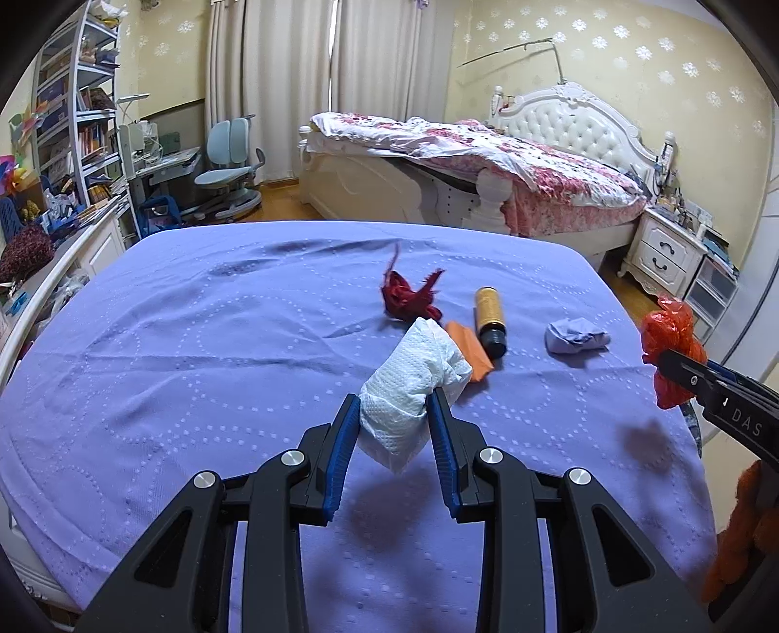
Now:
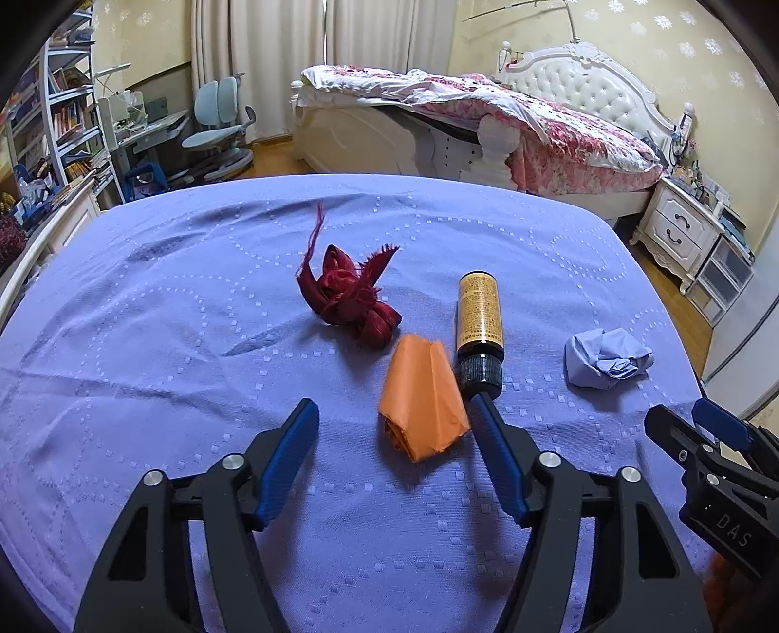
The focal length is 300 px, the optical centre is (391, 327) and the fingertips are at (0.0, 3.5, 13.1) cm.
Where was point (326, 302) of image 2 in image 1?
[397, 305]
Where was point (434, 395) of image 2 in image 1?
[470, 353]
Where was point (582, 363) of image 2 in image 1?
[555, 337]
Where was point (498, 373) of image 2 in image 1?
[504, 341]
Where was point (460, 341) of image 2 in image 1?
[479, 325]
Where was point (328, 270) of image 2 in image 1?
[394, 286]
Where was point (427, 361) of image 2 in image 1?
[463, 336]
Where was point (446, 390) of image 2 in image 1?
[476, 351]
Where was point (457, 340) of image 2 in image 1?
[477, 326]
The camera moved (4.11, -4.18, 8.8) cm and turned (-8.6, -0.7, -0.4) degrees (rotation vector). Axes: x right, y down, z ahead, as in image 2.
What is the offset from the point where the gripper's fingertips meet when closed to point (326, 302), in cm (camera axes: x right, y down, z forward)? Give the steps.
Match in image 1: (397, 305)
Lens distortion: small
With the camera's turn undone = (397, 305) rotated by (8.6, 0.7, 0.4) degrees = (401, 259)
Disparity in x = 401 - 326 = 75 px
Pixels from centre = 401 - 391 = 10 px
Depth = (focal length * move right - pixels from centre * move ahead) / disparity = (300 * 4.11 - 10 * 8.8) / 75 = (1233 - 88) / 75 = 1145 / 75 = 15.3 cm
Right of the camera = (x - centre x) * depth / focal length = (326 - 391) * 15.3 / 300 = -3.3 cm
Down from the camera = (y - centre y) * depth / focal length = (302 - 327) * 15.3 / 300 = -1.3 cm
Offset = (right, down, depth) - fingertips = (-3.3, -1.3, 15.3) - (0.0, 3.5, 13.1) = (-3.3, -4.8, 2.2) cm
Between the fingers? no
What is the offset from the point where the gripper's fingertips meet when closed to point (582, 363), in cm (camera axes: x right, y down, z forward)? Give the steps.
Match in image 1: (555, 337)
Lens distortion: significant, but it mostly cancels in the depth
With the camera's turn undone = (555, 337) rotated by (8.6, 0.7, 0.4) degrees = (561, 293)
Disparity in y = 293 - 363 = -70 px
Pixels from centre = 293 - 327 = -34 px
Depth = (focal length * move down - pixels from centre * move ahead) / disparity = (300 * (-4.18) - (-34) * 8.8) / (-70) = (-1254 - (-299.2)) / (-70) = -954.8 / (-70) = 13.6 cm
Right of the camera ~ 10.2 cm
Down from the camera ~ 2.0 cm
Offset = (right, down, depth) - fingertips = (10.2, 2.0, 13.6) - (0.0, 3.5, 13.1) = (10.2, -1.5, 0.5) cm
Between the fingers? no
